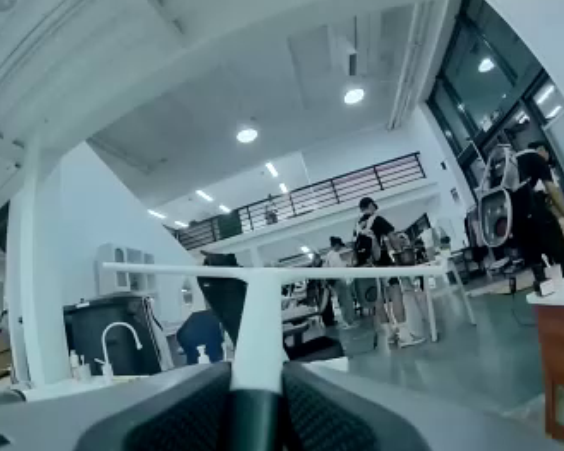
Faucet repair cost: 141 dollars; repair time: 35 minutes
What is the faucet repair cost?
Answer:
The faucet repair cost is 141 dollars.
Can you see whether the point near (251, 311) or the surface at (48, 242) is farther from the camera?
Answer:
the surface at (48, 242)
Which one is more distant from the lens: the surface at (186, 42) or the surface at (432, 79)?
Answer:
the surface at (432, 79)
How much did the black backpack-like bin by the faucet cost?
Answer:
Can't tell from a photo.
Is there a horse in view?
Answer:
No, there is no horse in view.
Estimate the camera's range to the surface at (460, 48). Use cm. Say it as you would aloud.
Answer:
three hundred seventy-three centimetres
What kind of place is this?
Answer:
It is a large indoor space with a high white ceiling and an upper level behind a railing.
